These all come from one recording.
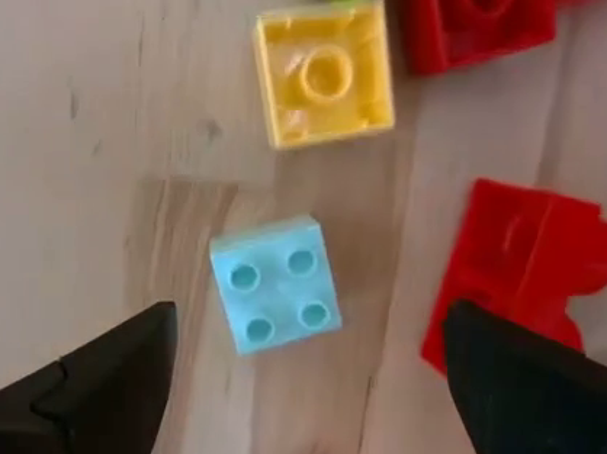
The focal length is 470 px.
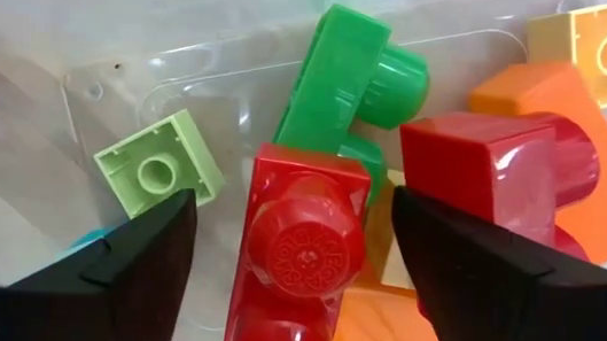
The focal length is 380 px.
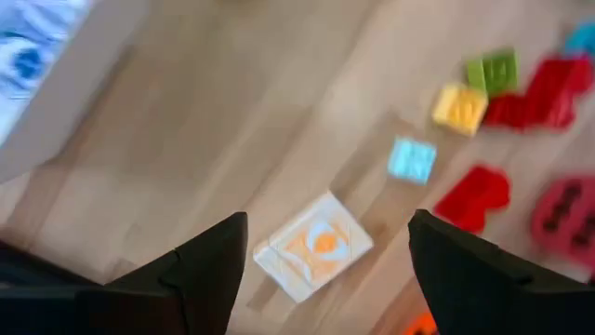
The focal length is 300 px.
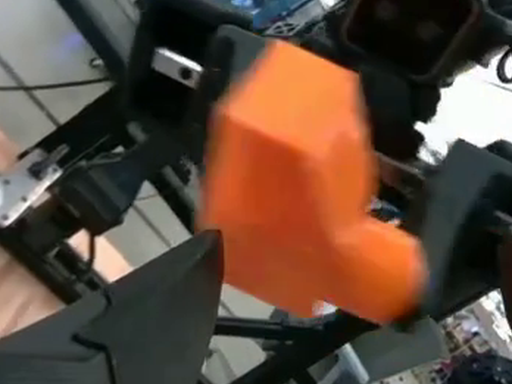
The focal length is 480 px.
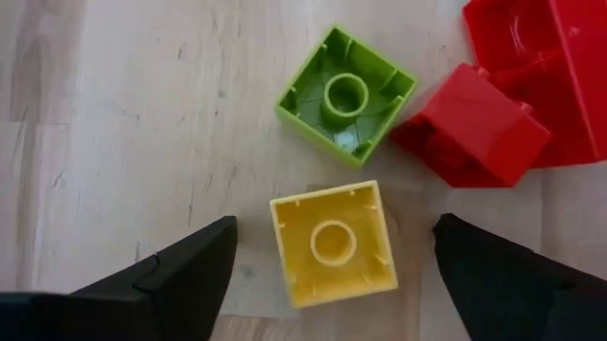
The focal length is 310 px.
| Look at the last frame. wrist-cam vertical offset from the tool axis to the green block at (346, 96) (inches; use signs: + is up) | 2 |
